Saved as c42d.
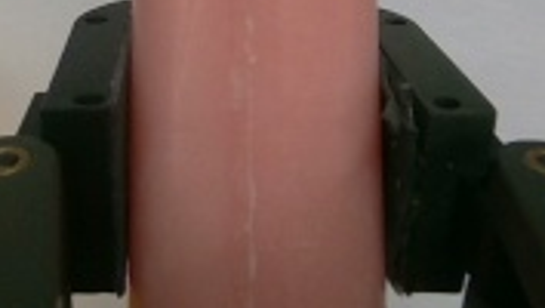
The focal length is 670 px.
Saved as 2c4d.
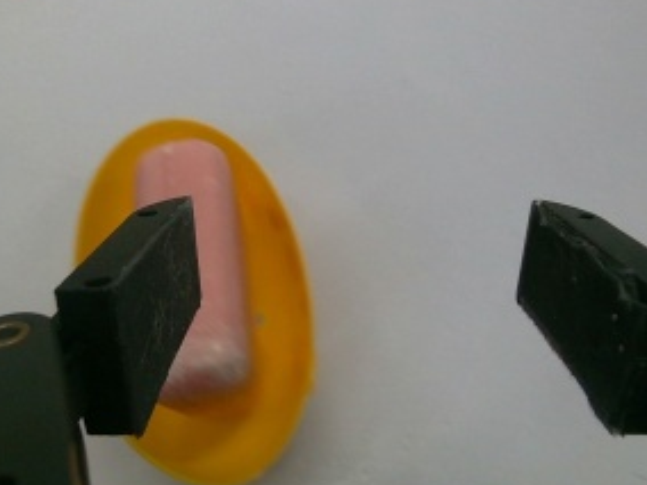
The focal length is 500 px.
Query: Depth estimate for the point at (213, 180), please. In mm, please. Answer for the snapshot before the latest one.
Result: 69mm
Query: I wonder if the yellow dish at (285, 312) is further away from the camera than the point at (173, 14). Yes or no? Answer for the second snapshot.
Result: no
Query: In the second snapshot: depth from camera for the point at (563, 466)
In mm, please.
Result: 187mm
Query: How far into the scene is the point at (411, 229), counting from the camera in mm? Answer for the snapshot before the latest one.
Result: 78mm
